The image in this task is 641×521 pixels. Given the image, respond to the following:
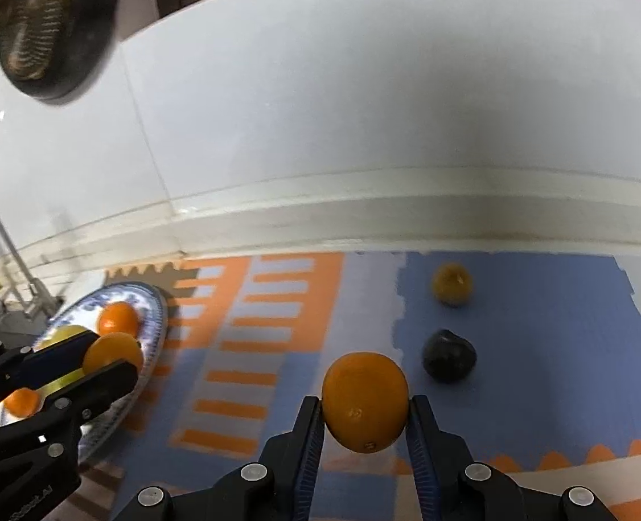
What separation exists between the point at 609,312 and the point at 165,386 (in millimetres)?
321

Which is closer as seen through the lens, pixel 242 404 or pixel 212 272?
pixel 242 404

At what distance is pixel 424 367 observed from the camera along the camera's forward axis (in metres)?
0.179

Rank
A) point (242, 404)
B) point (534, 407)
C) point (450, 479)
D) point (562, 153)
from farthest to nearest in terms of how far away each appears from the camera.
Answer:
point (562, 153)
point (242, 404)
point (534, 407)
point (450, 479)

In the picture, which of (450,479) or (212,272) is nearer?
(450,479)

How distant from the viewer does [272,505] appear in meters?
0.063

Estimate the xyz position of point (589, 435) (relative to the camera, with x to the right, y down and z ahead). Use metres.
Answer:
(0.138, 0.087, 0.125)

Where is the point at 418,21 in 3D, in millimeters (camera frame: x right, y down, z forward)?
(64, -181, 211)

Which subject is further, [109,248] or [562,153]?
[109,248]

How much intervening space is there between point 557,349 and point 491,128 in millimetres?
177

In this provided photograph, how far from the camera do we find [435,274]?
0.231 m

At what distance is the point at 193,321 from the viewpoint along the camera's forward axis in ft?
0.894

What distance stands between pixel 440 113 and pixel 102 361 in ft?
0.926

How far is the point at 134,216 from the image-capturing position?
0.374m

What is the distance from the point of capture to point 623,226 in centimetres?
23.6

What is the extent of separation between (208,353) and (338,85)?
0.738 feet

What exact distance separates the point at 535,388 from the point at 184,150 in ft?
1.140

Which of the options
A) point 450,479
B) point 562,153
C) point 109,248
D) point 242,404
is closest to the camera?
point 450,479

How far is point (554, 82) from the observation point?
206 millimetres

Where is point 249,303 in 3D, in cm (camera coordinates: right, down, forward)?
(-5.6, 3.3, 27.3)

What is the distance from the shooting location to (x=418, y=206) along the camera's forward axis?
0.286 m

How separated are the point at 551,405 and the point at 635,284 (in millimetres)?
148

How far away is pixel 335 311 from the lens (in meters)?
0.246
